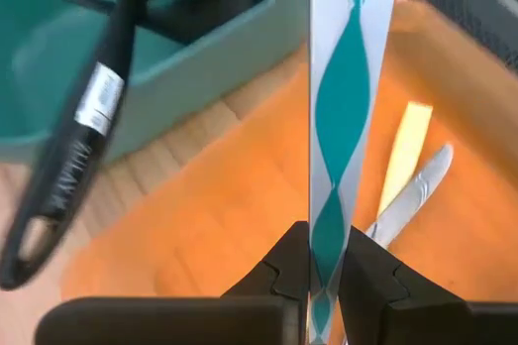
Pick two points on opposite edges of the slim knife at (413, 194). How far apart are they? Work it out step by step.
Real size ~ 1.7 cm
Opposite edges: (404, 186), (423, 203)
Size in pixels = sqrt((423 - 404)**2 + (203 - 186)**2) = 25 px
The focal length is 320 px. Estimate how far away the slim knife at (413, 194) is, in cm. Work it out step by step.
Depth = focal length * real size / size in pixels = 320 * 1.7 / 25 = 21.8 cm
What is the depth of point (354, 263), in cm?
7.9
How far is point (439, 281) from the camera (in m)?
0.207
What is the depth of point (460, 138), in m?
0.227
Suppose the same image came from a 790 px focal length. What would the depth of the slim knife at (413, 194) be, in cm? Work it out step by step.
Depth = focal length * real size / size in pixels = 790 * 1.7 / 25 = 53.7 cm
